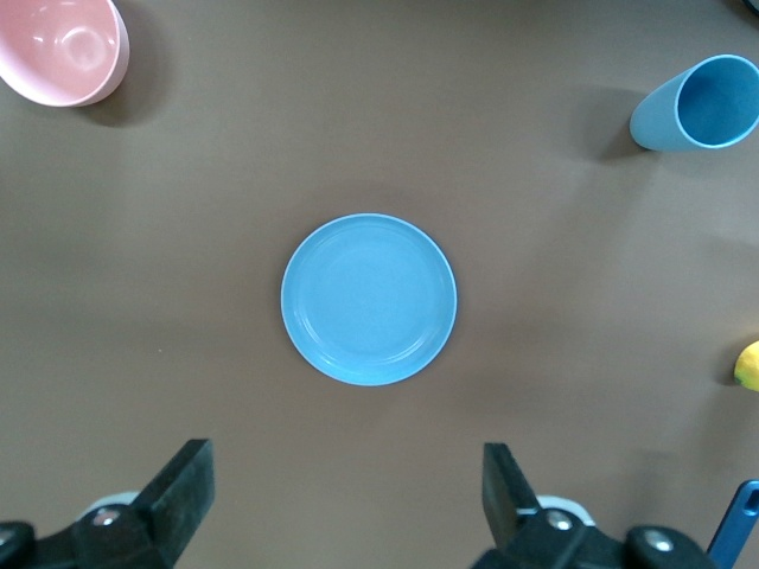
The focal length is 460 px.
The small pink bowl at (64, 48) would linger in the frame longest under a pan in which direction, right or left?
Left.

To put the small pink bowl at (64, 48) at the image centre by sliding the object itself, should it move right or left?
Right.

